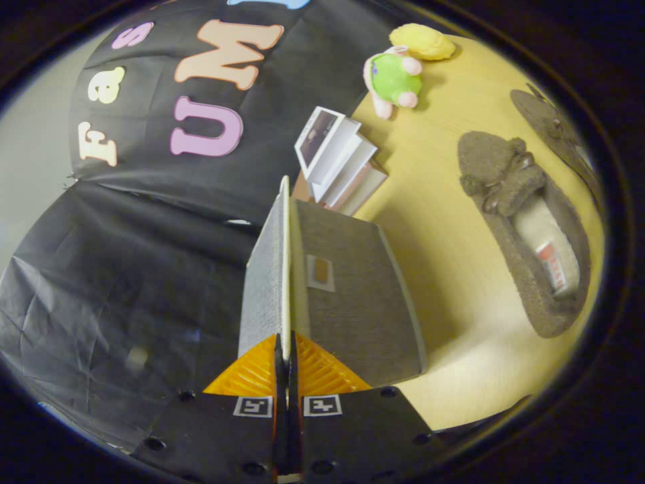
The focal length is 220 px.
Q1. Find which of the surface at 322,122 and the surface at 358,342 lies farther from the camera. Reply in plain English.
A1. The surface at 322,122, it's more distant.

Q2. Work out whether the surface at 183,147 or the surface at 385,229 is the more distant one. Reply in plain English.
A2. The farther one is the surface at 183,147.

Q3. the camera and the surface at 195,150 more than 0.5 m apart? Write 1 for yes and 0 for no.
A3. 1

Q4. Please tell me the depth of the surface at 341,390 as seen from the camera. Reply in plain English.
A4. Depth: 0.077 m.

